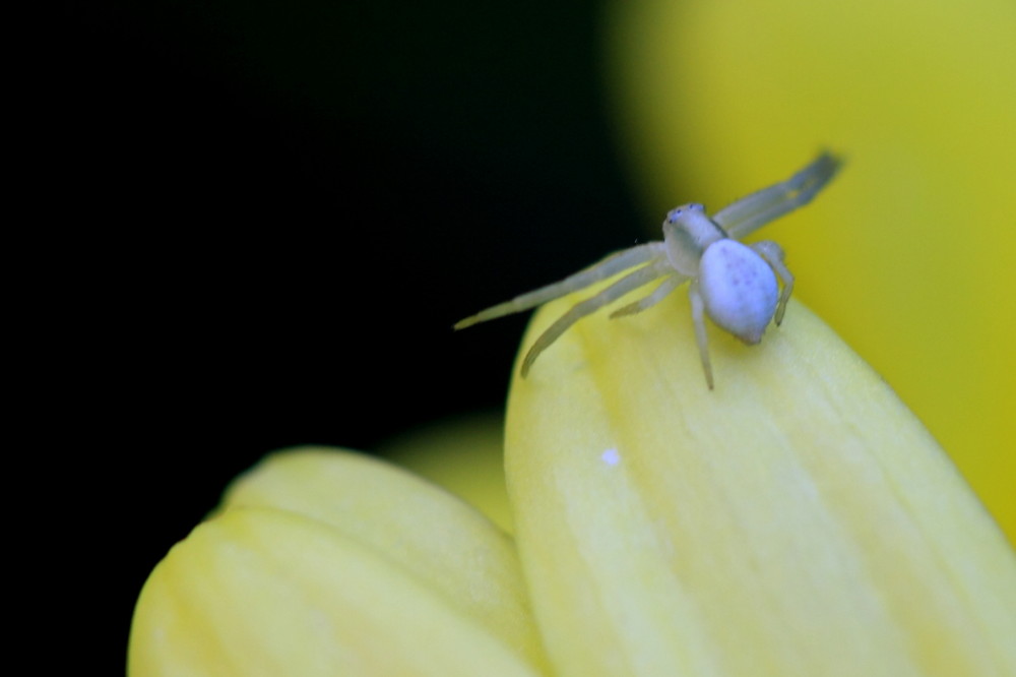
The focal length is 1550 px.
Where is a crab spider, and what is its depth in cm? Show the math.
Position in the image: (699, 262)
Edges: (455, 326), (839, 165)
Size in pixels = √((839 − 455)² + (326 − 165)²) = 416 px
Physical size ≈ 1.4 cm
Depth = focal length × physical size ÷ size in pixels = 1550 × 1.4 ÷ 416 = 5.2 cm
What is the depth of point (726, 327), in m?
0.045
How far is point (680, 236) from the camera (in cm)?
5.5
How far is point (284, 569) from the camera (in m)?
0.042
